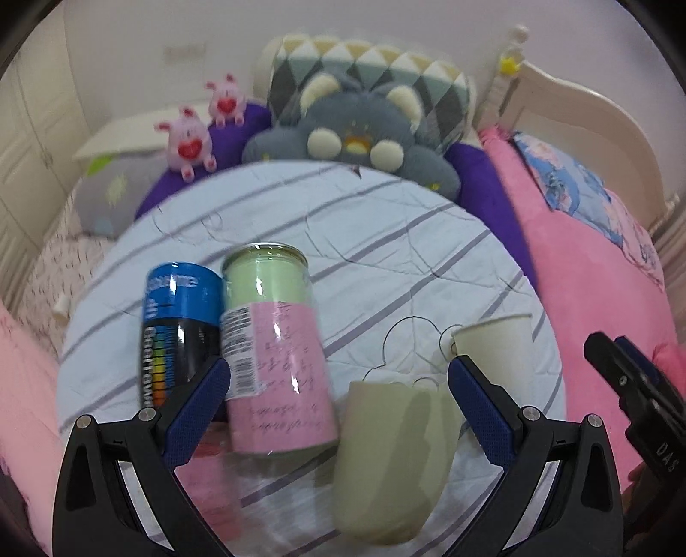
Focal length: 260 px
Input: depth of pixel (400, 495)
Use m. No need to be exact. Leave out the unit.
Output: 0.11
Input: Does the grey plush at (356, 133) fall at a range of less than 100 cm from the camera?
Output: yes
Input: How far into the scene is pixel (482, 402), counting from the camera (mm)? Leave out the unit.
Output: 76
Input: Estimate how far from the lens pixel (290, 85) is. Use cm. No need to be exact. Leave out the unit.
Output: 67
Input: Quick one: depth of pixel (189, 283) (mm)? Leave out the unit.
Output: 161
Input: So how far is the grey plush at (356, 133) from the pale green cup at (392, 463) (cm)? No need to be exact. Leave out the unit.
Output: 74
